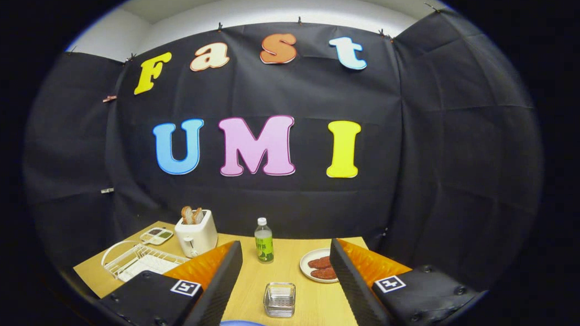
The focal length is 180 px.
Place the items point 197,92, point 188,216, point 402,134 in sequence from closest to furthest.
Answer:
point 188,216, point 197,92, point 402,134

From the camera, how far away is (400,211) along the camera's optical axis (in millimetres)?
821

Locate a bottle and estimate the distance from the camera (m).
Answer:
[263, 241], 0.531 m

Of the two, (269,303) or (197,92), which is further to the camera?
(197,92)

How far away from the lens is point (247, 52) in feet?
2.468

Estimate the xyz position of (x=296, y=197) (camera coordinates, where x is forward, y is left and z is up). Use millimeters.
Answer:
(827, -32, -182)

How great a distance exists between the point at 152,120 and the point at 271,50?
777 millimetres

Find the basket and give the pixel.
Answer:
(150, 264)

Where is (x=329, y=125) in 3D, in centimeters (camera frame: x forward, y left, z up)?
(81.0, -18.3, 20.4)

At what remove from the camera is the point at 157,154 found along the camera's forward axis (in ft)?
2.547

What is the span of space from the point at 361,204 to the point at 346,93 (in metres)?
0.648

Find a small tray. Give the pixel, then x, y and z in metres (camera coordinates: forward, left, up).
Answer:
(157, 235), at (0.621, 0.636, -0.391)

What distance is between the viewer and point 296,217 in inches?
32.89

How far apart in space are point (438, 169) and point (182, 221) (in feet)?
3.761

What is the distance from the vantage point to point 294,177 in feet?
2.688

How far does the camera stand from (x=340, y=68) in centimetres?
78.7

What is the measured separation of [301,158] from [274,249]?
47.5cm

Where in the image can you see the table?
[315,306]

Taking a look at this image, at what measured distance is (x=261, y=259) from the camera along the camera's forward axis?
0.545 meters

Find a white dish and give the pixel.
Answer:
(307, 271)

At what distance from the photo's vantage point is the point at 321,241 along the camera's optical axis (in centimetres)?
71.7

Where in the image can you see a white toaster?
(196,235)
